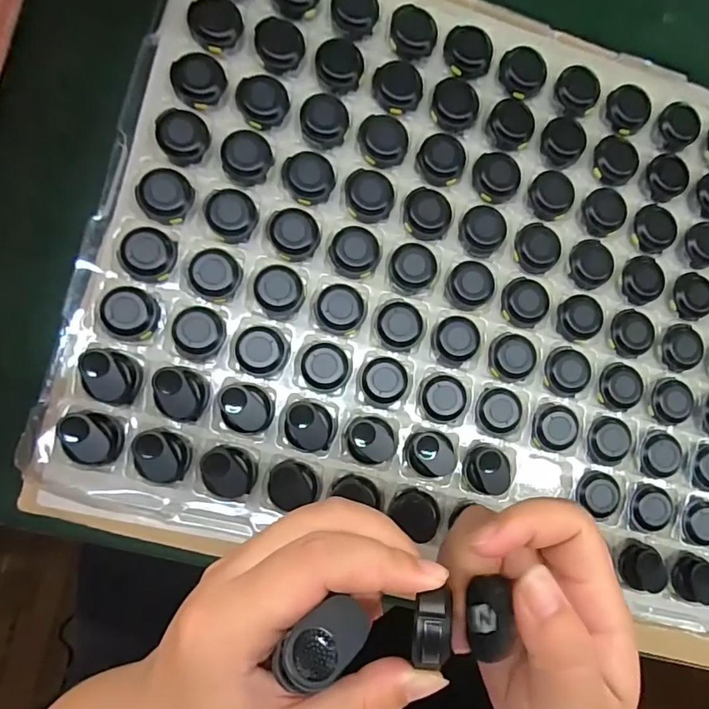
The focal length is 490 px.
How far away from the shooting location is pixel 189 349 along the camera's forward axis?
0.30 m

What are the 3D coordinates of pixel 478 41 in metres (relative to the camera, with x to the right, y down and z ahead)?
(0.081, -0.192, 0.331)

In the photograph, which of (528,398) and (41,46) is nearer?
(528,398)

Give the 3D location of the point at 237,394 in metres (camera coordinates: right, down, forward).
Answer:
(-0.063, 0.025, 0.285)

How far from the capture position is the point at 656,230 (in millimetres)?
315

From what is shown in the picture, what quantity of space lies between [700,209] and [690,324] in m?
0.08

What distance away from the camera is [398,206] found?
0.32 metres

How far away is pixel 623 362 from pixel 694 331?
56 mm

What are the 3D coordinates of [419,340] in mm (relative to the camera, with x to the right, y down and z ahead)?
(42, -6, 305)

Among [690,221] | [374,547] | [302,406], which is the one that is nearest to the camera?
[374,547]

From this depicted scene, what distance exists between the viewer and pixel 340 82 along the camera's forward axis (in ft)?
1.08

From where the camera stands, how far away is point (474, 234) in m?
0.31

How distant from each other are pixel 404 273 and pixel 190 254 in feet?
0.41

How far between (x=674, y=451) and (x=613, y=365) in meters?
0.07

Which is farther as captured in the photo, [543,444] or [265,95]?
[265,95]

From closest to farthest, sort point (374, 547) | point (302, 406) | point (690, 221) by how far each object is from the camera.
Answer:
point (374, 547) < point (302, 406) < point (690, 221)

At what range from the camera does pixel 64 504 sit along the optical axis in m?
0.29

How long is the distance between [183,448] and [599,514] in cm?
25.5

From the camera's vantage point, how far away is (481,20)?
0.34 meters

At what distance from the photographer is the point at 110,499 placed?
0.28 meters

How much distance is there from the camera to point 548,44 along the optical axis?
333mm

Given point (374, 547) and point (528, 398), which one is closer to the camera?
point (374, 547)

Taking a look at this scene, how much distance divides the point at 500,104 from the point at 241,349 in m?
0.22
